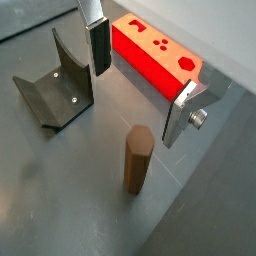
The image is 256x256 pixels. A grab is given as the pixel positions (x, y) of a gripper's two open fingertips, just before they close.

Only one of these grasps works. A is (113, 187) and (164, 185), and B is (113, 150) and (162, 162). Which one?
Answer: B

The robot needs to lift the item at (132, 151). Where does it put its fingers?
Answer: [[117, 150], [158, 163]]

